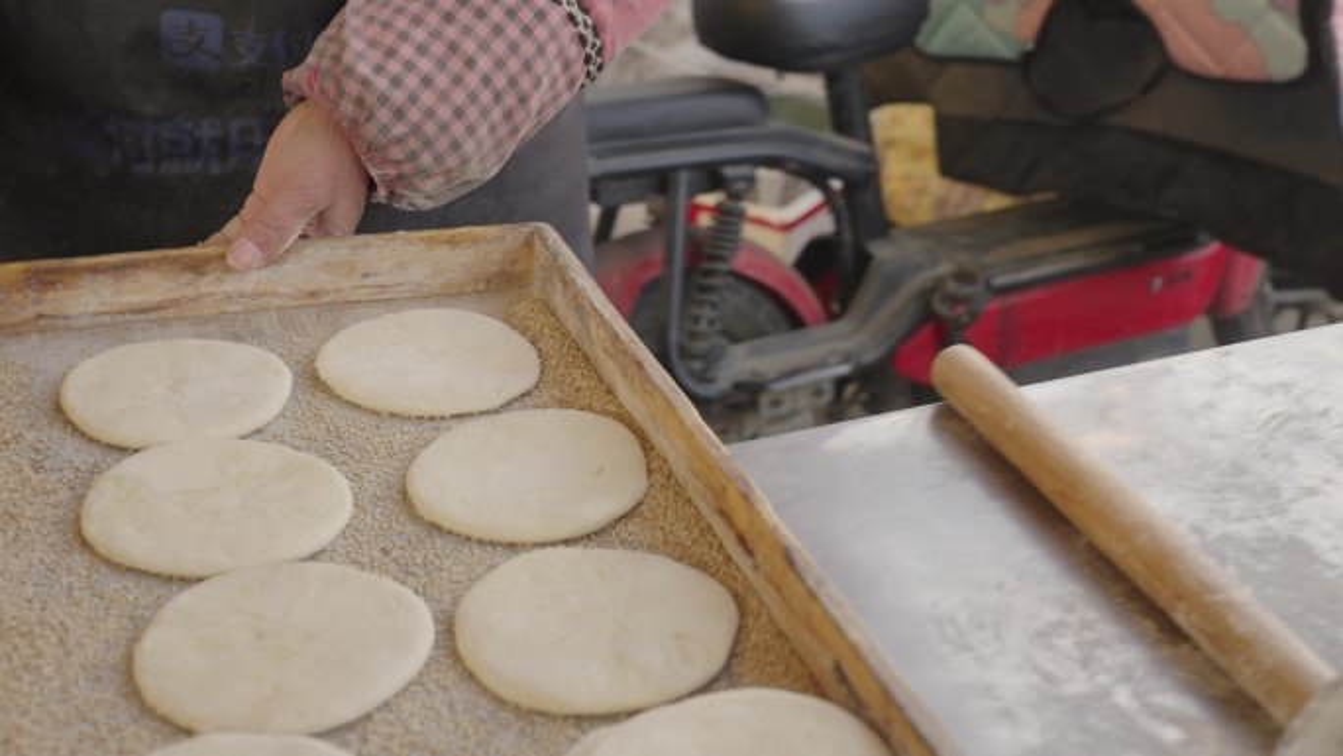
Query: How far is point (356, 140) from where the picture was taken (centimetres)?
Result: Roughly 187 cm
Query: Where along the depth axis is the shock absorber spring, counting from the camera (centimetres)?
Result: Roughly 263 cm
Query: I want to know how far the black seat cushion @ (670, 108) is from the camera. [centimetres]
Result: Roughly 261 cm
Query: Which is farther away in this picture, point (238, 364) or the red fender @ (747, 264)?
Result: The red fender @ (747, 264)
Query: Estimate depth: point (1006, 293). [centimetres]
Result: Roughly 272 cm
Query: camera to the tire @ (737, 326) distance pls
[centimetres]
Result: Roughly 275 cm
